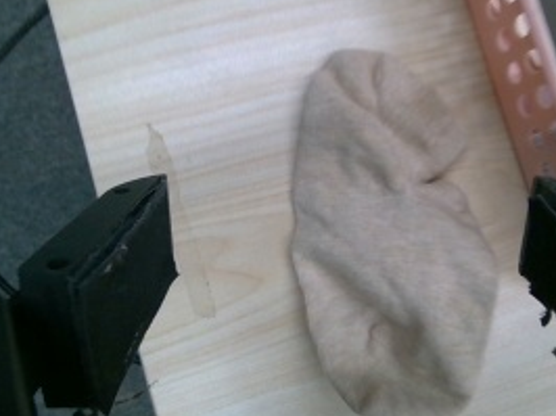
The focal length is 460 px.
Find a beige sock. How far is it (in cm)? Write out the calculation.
Location: (391, 253)
Endpoints: (293, 238), (481, 238)
Size in pixels = 481 - 293 = 188 px
Actual size ≈ 8.0 cm
Depth = focal length · actual size / size in pixels = 460 · 8.0 / 188 = 19.6 cm
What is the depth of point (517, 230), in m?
0.214
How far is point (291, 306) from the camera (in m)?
0.205
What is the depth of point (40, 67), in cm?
83.2
